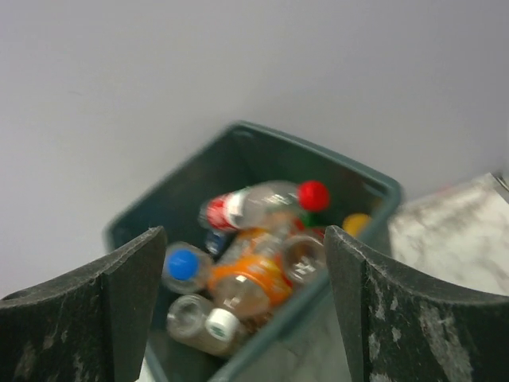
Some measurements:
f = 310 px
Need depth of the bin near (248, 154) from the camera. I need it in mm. The bin near (248, 154) sits about 516 millimeters away.
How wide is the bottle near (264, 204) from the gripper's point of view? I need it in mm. 59 millimeters wide.
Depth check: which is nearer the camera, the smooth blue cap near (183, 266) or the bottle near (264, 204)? It's the smooth blue cap.
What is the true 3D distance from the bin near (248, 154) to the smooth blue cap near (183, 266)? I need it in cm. 25.7 centimeters or so.
